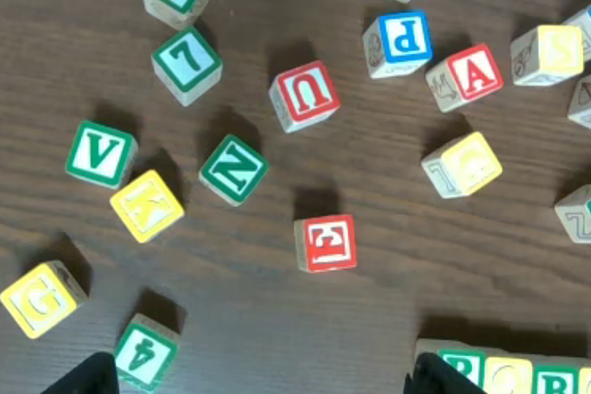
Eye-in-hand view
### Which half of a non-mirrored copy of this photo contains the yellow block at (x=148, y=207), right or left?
Left

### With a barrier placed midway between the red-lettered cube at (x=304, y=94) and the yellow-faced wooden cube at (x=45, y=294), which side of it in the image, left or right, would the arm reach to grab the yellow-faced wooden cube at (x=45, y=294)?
Left

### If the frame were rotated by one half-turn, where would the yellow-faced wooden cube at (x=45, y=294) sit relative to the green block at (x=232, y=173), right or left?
Right

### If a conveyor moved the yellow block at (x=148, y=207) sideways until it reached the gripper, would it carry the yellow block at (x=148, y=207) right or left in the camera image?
Right

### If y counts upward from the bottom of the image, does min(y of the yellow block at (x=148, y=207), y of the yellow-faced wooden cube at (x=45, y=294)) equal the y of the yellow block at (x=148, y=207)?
No

